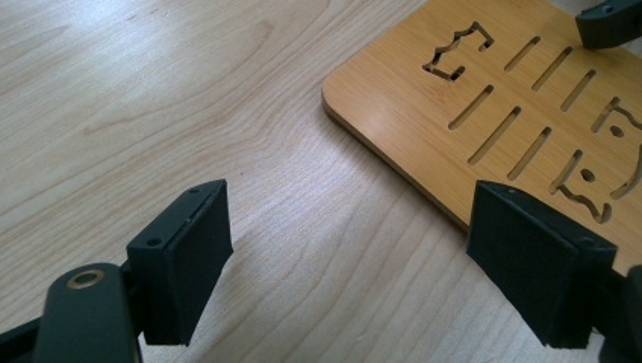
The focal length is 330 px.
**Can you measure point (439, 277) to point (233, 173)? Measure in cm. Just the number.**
8.9

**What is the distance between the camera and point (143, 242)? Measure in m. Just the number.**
0.060

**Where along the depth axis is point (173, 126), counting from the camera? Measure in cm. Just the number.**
13.7

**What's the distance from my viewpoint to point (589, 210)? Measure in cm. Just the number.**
13.4

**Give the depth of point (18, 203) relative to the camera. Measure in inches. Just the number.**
4.7

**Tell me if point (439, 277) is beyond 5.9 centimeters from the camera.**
yes

